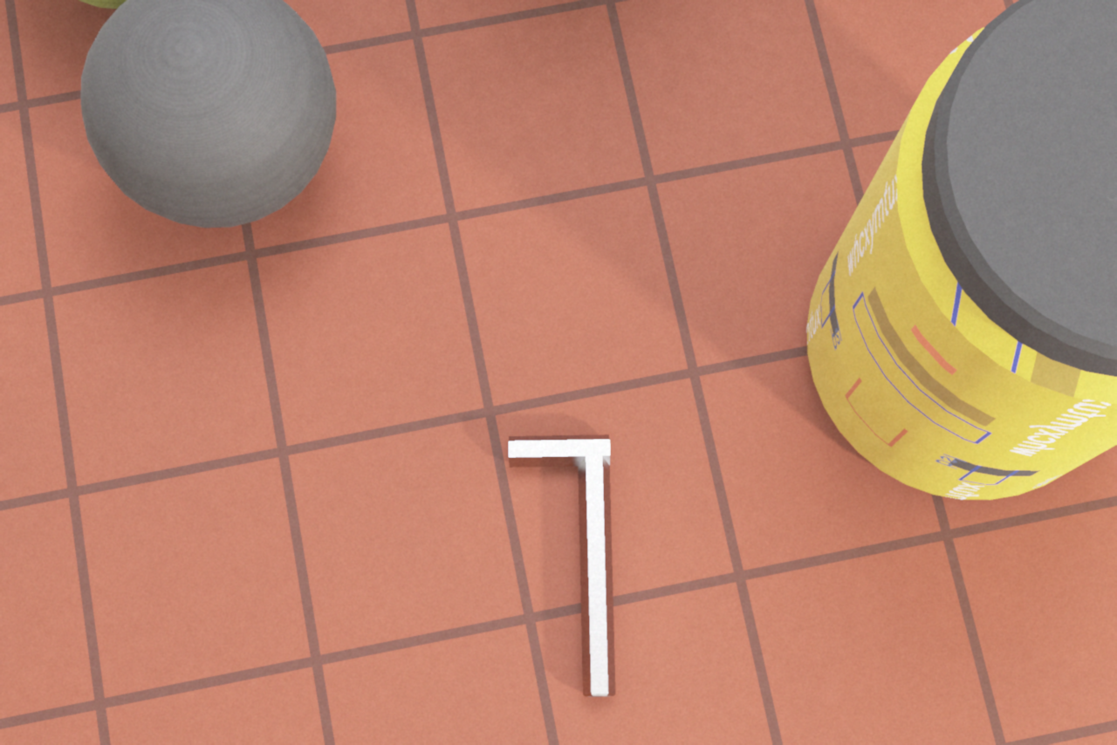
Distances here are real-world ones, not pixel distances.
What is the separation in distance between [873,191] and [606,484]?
0.384 ft

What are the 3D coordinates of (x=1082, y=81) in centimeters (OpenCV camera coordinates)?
(10.2, -5.7, 31.3)

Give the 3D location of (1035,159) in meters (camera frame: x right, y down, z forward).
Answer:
(0.092, -0.041, 0.309)

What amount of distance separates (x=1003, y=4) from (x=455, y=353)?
19.2 cm

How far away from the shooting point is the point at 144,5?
405mm

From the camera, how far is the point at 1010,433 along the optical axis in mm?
356

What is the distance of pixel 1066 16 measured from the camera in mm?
316

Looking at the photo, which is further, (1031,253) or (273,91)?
(273,91)

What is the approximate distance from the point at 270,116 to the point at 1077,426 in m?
0.208

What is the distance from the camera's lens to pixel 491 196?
458 mm

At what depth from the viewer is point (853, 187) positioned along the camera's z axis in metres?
0.460

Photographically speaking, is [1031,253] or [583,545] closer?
[1031,253]

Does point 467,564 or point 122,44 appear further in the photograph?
point 467,564

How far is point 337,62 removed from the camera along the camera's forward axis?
468mm

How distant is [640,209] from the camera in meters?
0.458

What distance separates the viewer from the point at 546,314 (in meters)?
0.450

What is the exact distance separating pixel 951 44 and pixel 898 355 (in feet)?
0.489
